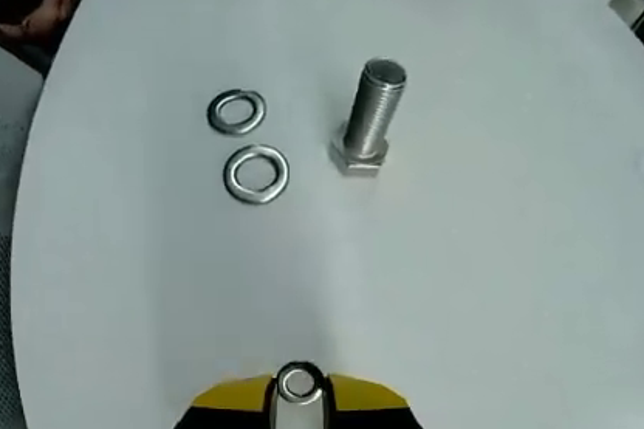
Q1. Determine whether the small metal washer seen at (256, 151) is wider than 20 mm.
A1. Yes

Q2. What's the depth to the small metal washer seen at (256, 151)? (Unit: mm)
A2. 183 mm

